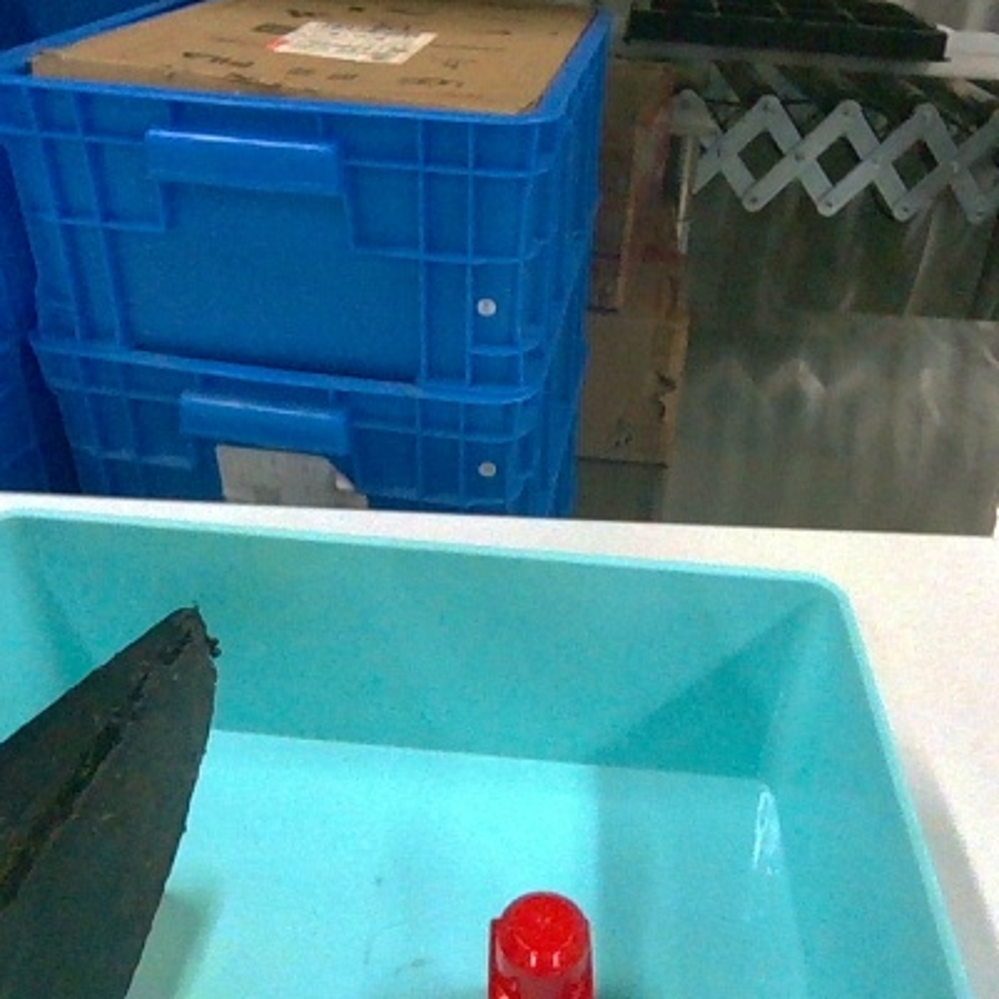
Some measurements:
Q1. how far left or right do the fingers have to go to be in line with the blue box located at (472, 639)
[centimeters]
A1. Left 3.5 centimeters.

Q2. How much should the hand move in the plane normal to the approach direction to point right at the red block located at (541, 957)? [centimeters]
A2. Left 0.8 centimeters / down 17.5 centimeters.

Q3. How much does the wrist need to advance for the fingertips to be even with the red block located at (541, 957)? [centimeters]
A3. Around 7.6 centimeters.

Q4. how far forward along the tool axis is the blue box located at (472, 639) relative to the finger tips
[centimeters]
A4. Around 20.3 centimeters.

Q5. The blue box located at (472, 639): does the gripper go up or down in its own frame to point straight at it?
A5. Down.

